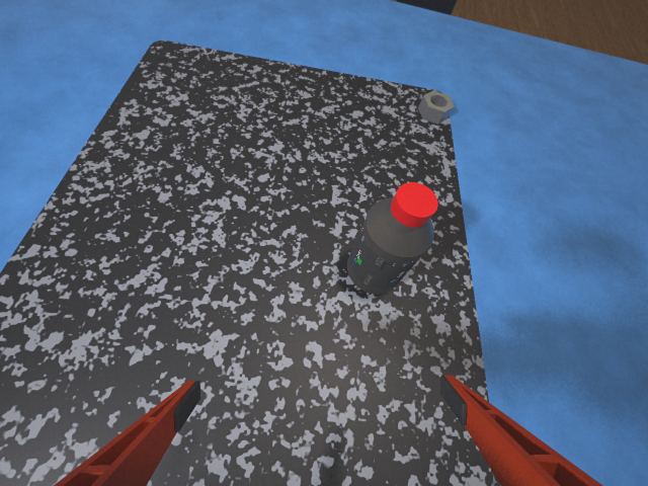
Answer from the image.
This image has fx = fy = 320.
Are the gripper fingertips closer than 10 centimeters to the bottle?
No.
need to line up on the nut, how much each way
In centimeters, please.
Right 15.3 centimeters and up 21.4 centimeters.
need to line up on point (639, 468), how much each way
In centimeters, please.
Right 26.4 centimeters and down 13.5 centimeters.
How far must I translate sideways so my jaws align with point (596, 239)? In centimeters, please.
Right 32.8 centimeters.
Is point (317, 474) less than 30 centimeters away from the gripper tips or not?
Yes.
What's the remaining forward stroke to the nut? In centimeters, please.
31.2 centimeters.
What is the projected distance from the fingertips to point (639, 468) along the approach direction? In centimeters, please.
11.5 centimeters.
